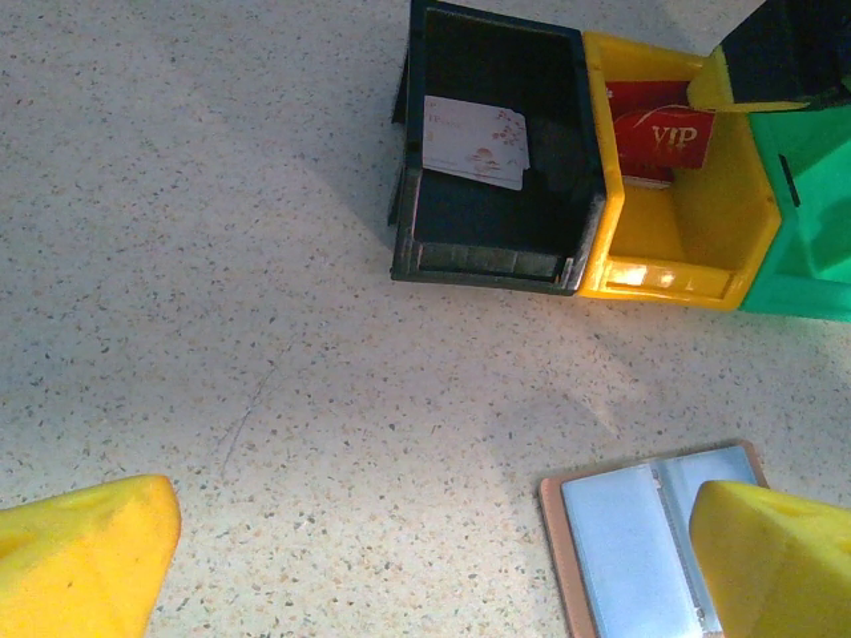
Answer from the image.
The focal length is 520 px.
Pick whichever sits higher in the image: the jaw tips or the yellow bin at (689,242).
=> The yellow bin at (689,242)
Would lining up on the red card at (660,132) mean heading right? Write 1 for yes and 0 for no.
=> 1
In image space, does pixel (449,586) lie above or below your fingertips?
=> Below
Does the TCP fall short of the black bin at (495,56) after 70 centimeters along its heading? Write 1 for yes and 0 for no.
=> 0
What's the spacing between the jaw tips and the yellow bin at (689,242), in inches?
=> ~14.5 inches
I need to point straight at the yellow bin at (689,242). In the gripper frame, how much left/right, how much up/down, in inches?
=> Right: 7.6 inches / down: 2.1 inches
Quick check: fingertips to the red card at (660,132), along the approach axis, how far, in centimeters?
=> ~32.2 centimeters
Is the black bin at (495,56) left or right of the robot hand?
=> Right
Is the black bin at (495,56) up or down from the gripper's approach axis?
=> Up
